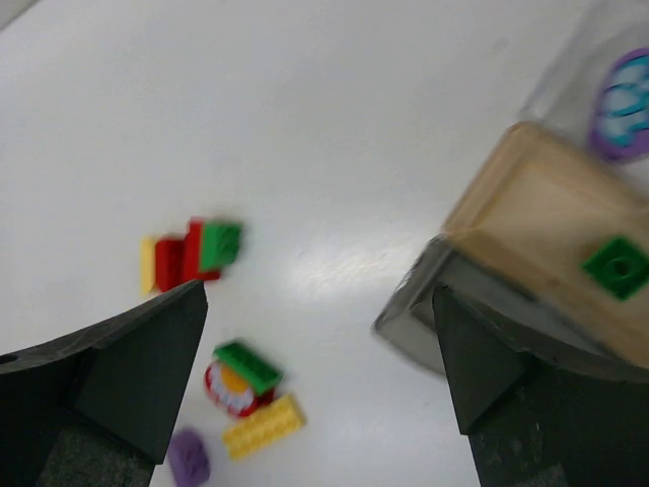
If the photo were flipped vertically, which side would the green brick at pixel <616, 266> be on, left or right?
right
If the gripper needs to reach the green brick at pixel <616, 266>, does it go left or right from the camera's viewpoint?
right
